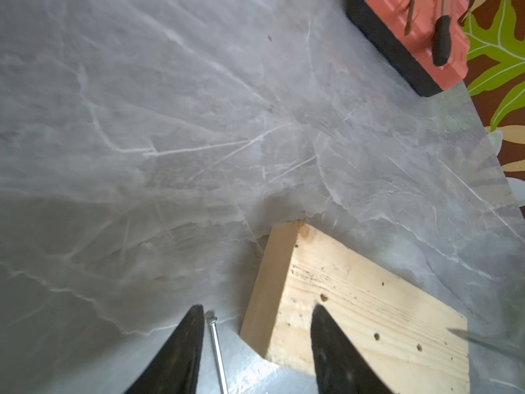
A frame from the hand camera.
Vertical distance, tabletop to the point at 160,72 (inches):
0
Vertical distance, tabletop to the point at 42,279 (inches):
0
